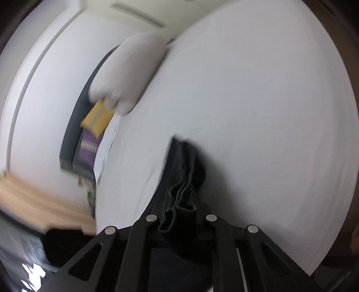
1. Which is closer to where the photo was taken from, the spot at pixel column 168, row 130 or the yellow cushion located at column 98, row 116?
The spot at pixel column 168, row 130, it seems.
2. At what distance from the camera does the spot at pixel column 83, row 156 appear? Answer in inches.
55.2 inches, roughly.
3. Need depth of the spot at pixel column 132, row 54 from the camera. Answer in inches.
Depth: 27.8 inches.
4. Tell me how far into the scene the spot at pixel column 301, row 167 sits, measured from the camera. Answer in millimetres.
104 millimetres or so.
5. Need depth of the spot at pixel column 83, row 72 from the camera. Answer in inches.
Roughly 50.0 inches from the viewpoint.
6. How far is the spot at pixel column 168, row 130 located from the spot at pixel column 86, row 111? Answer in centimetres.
I get 159.5 centimetres.
